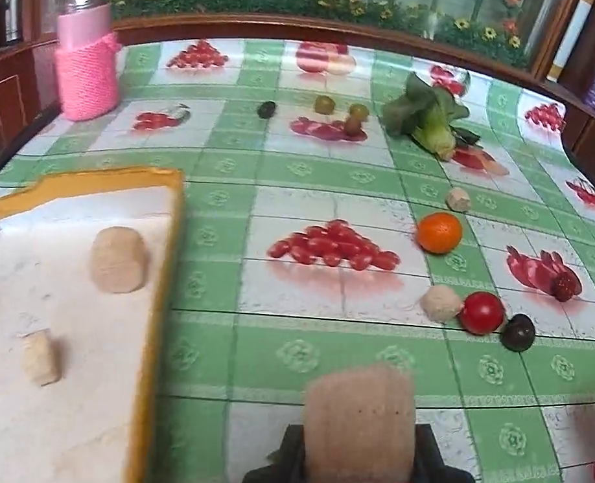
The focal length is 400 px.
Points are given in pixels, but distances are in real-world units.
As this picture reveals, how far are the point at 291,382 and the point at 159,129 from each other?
13.25 inches

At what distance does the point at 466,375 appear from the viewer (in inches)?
8.71

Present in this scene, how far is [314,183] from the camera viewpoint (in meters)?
0.359

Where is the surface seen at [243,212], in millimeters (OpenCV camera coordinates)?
(-43, -24, 317)

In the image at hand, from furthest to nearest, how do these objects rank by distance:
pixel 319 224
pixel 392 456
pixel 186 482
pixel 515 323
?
1. pixel 319 224
2. pixel 515 323
3. pixel 186 482
4. pixel 392 456

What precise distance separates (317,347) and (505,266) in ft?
0.627

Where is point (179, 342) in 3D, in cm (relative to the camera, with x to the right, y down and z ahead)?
(-7.0, 5.6, 22.0)

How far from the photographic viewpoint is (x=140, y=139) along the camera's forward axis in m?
0.403

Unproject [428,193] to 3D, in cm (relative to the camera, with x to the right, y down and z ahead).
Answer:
(12.5, -5.0, 37.4)

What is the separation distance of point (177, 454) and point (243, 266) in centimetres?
13.5

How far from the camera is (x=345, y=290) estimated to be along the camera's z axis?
26.4cm

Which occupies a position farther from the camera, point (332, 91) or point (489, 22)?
point (489, 22)

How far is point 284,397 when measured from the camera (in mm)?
200

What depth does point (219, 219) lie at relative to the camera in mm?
307

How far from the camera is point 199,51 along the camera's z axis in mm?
564

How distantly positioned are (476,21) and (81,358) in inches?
59.30

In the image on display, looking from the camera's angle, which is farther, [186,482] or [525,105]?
[525,105]

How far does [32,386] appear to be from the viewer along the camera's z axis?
185 millimetres

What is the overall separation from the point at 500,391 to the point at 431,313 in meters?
0.069

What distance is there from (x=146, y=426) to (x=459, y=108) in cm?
49.1

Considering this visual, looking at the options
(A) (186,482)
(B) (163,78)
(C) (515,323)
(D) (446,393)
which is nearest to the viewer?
(A) (186,482)

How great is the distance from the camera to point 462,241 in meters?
0.324

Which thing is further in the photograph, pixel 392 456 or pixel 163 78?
pixel 163 78
